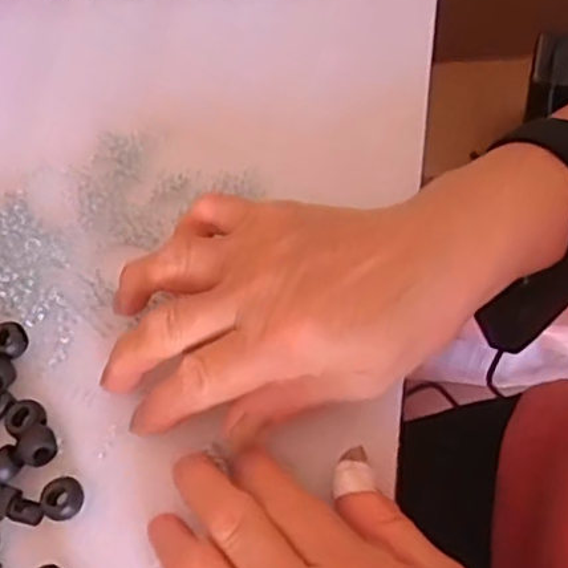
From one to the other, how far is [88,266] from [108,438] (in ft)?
0.283

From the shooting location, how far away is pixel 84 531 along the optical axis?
0.326 meters

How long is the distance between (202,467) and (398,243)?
0.395 feet

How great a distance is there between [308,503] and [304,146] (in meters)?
0.181

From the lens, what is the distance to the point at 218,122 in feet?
1.283

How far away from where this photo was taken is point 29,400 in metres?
0.348

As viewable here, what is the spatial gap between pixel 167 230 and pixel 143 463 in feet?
0.368

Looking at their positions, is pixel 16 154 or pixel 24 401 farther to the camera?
pixel 16 154

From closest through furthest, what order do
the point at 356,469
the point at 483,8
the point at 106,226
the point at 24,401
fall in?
the point at 356,469
the point at 24,401
the point at 106,226
the point at 483,8

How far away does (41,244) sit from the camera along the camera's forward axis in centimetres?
37.7

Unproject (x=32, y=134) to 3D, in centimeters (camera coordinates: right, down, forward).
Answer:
(-14.0, -8.3, 41.3)

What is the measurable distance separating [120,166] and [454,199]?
178mm

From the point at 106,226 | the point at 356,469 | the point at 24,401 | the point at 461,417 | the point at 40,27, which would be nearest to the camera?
the point at 356,469

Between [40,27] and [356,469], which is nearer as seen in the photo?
[356,469]

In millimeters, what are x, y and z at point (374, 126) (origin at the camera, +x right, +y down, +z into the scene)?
(47, -81, 382)

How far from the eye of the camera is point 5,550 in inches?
12.81

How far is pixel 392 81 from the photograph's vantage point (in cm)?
38.6

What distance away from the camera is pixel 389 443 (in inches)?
12.91

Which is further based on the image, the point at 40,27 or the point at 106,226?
the point at 40,27

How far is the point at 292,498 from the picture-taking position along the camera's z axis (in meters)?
0.290

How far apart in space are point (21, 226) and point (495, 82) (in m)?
0.566

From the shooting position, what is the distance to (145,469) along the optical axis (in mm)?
332

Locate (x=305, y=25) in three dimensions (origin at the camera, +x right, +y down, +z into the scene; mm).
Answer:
(12, -139, 397)
